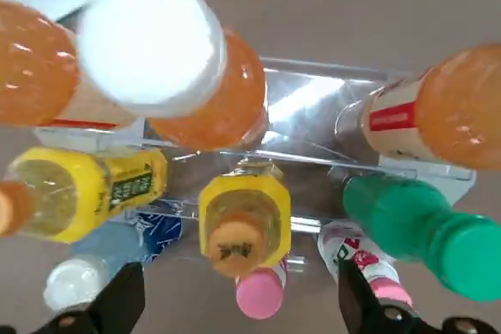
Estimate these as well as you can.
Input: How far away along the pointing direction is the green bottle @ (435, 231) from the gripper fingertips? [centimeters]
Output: 3.6
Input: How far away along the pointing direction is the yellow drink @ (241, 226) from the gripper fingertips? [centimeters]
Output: 1.2
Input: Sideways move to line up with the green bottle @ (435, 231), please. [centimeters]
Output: 10.7 to the right
